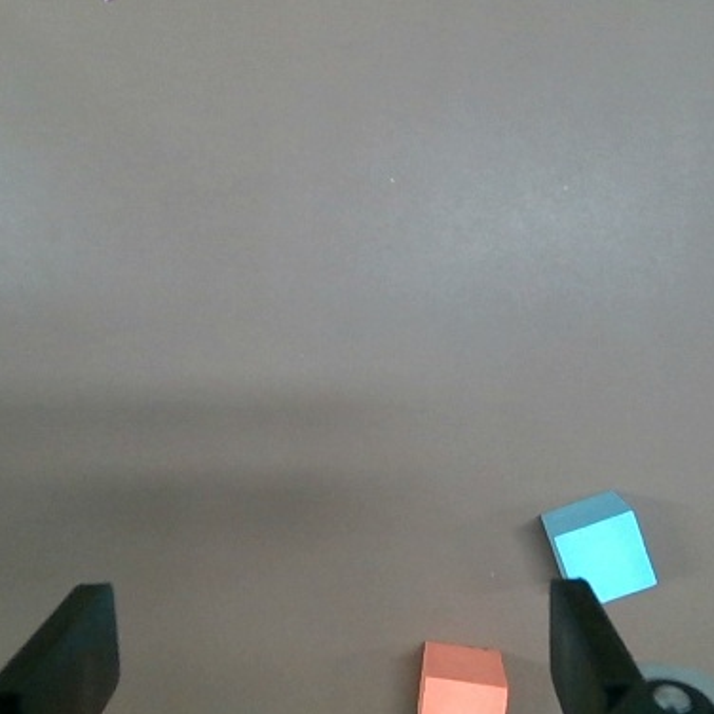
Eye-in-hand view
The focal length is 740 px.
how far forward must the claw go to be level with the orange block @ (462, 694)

Around 35.5 cm.

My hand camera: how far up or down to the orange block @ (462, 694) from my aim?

Down 26.2 cm.

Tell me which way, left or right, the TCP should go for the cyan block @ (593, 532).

Right.

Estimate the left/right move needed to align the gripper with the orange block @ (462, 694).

Right 7.3 cm.

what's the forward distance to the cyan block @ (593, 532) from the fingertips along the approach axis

Around 35.7 cm.

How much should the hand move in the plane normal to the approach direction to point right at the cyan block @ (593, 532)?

Right 16.7 cm, then down 13.7 cm.

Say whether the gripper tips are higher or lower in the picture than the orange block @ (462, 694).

Higher.

